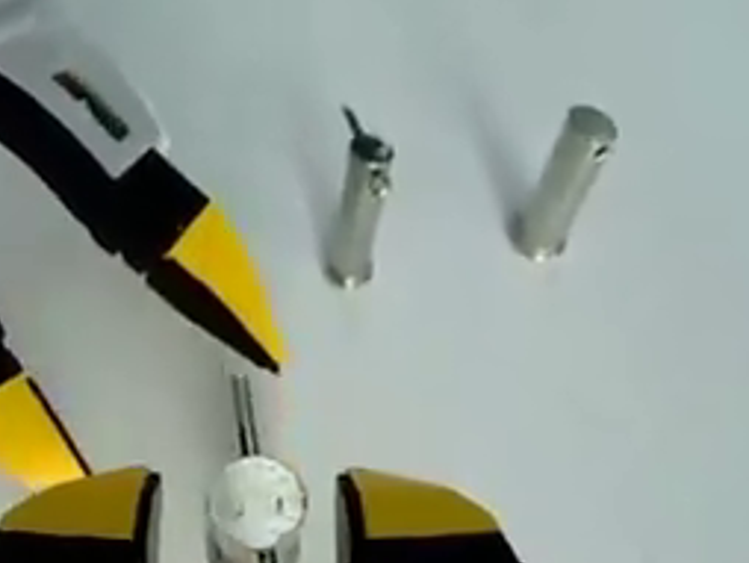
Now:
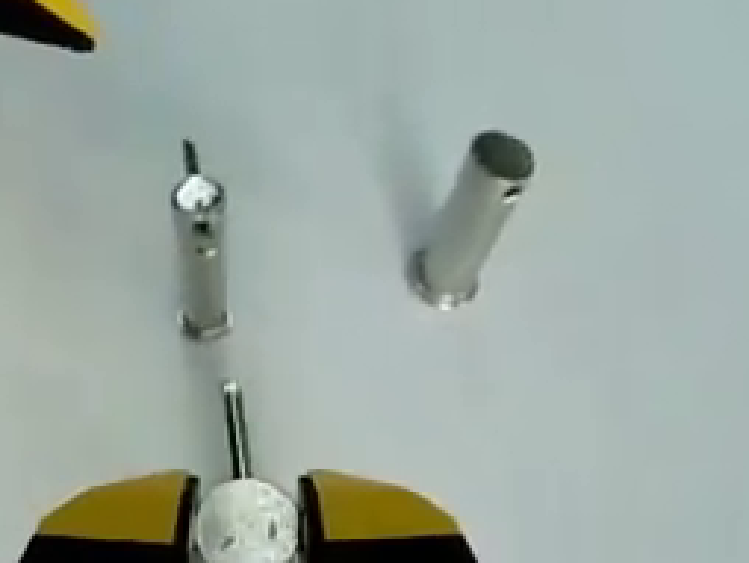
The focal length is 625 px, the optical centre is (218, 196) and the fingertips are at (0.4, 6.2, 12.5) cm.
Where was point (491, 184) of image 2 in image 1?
[583, 146]
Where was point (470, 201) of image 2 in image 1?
[561, 166]
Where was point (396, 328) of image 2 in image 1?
[502, 278]
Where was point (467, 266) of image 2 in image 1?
[557, 223]
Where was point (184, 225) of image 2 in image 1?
[356, 172]
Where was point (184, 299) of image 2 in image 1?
[332, 247]
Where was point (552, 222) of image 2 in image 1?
[617, 197]
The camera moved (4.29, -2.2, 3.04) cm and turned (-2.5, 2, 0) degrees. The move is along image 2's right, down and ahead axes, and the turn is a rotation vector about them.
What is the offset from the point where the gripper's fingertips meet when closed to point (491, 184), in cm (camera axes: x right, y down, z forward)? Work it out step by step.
In image 1: (583, 146)
Lens distortion: too large to triangulate
Depth ≈ 15.9 cm
Right of the camera ≈ 7.4 cm
Down from the camera ≈ -0.3 cm
Offset = (right, down, depth) − fingertips = (7.4, -0.3, 15.9) − (0.4, 6.2, 12.5) = (7.0, -6.5, 3.4) cm
Between the fingers? no
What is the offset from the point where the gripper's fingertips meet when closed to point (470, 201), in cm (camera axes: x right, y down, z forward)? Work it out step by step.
In image 1: (561, 166)
Lens distortion: too large to triangulate
Depth ≈ 16.8 cm
Right of the camera ≈ 7.2 cm
Down from the camera ≈ 0.2 cm
Offset = (right, down, depth) − fingertips = (7.2, 0.2, 16.8) − (0.4, 6.2, 12.5) = (6.8, -6.0, 4.3) cm
Between the fingers? no
